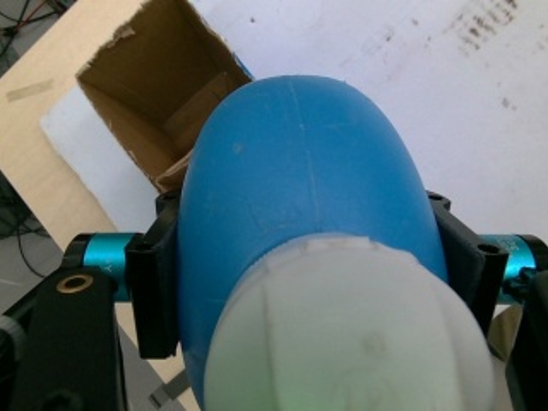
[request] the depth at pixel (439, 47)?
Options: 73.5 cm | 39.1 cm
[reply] 39.1 cm
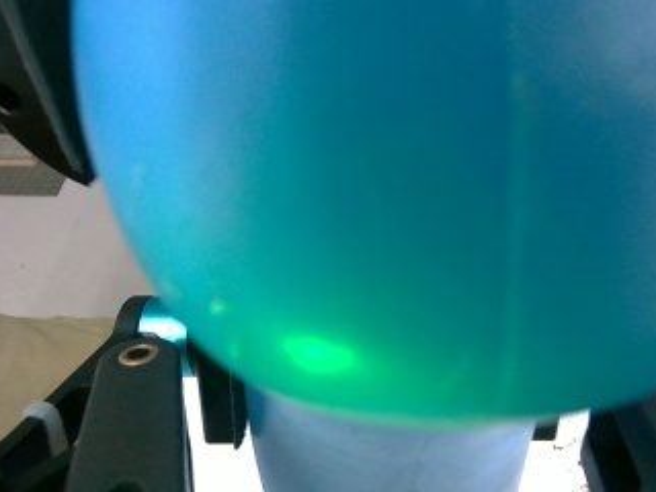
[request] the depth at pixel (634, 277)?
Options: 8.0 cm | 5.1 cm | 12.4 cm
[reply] 5.1 cm
